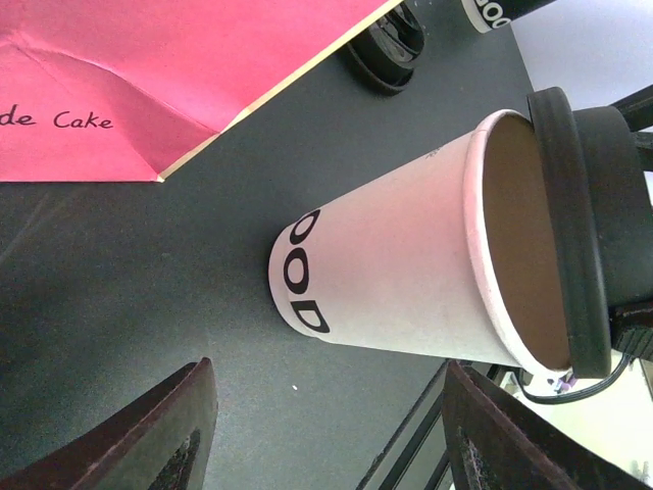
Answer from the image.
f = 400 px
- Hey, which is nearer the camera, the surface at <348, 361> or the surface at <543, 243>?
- Should be the surface at <543, 243>.
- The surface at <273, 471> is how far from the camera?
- Looks like 17.0 cm.
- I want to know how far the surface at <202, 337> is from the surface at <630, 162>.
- ~15.0 cm
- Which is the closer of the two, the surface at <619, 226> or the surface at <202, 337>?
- The surface at <619, 226> is nearer.
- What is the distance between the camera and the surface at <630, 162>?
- It's 9.7 cm away.
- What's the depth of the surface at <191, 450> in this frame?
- It's 8.3 cm away.
